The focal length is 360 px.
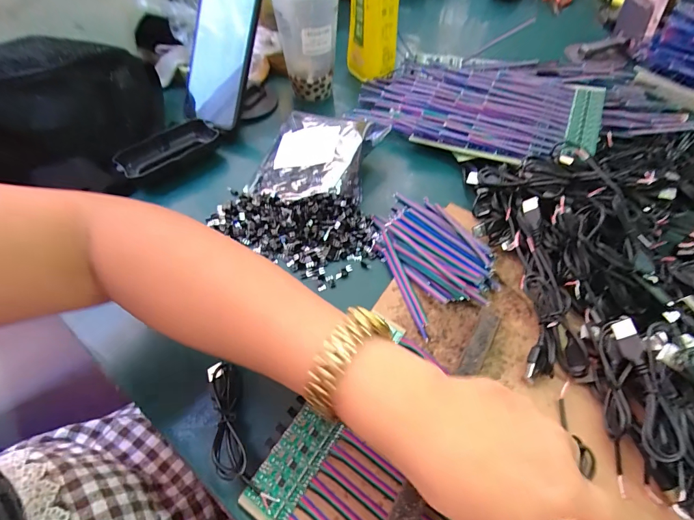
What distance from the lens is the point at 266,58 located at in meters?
0.486

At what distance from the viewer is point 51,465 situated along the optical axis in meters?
0.302

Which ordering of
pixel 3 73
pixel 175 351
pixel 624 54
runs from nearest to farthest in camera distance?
pixel 175 351 → pixel 3 73 → pixel 624 54

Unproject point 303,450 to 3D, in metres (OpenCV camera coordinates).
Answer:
(-0.030, 0.133, 0.251)

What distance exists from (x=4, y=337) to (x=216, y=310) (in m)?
0.618

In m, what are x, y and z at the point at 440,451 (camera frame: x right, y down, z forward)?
(0.043, 0.088, 0.166)

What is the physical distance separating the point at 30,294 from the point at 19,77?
0.308m

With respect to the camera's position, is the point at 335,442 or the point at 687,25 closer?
the point at 335,442

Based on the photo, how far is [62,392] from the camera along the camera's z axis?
2.380 ft

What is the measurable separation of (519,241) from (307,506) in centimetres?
27.2

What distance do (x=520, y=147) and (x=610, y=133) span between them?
0.096m

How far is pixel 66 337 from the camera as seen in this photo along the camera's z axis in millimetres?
661

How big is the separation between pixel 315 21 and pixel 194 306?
0.380m

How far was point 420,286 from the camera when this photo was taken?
0.325m

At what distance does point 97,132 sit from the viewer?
417mm

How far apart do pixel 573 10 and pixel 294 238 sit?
715 millimetres

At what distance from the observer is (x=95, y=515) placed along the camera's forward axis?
28.0cm

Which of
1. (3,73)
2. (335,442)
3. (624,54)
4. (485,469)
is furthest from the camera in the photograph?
(624,54)

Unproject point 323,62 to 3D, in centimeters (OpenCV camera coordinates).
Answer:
(-3.1, -25.9, 47.4)

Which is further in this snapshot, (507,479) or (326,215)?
(326,215)

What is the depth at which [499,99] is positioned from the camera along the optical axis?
1.466ft

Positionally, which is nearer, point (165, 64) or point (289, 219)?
point (289, 219)

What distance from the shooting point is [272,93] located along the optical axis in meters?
0.517
